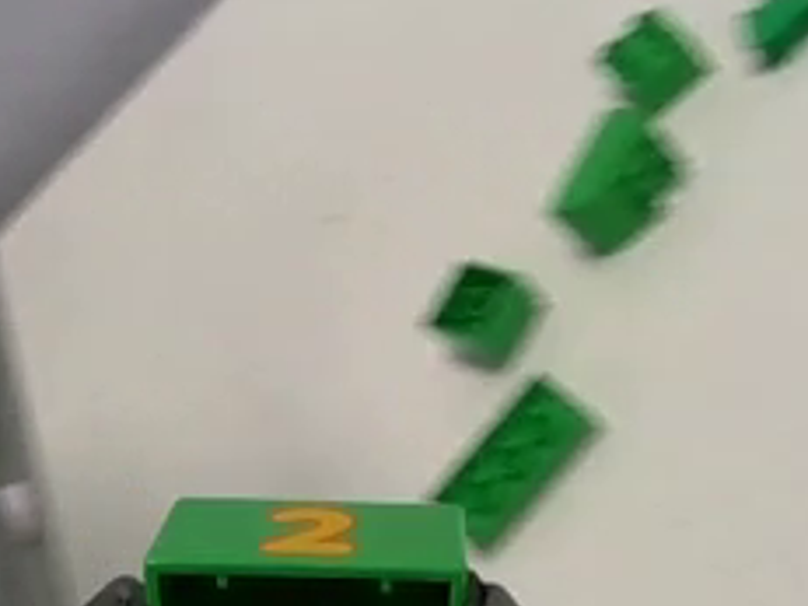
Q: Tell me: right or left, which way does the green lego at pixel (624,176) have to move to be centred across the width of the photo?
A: Left.
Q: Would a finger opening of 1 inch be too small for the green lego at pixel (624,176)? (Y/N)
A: Y.
